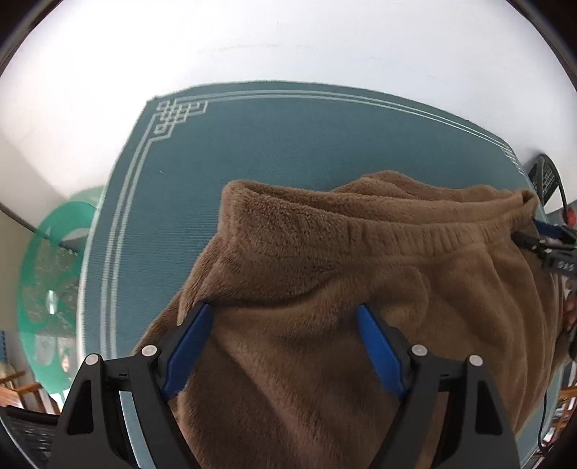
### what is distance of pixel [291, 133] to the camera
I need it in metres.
0.197

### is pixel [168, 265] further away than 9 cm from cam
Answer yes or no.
yes

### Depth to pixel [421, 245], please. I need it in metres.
0.117

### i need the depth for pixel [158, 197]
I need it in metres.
0.164

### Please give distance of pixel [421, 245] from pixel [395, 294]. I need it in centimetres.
3.4

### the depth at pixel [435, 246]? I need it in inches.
4.6

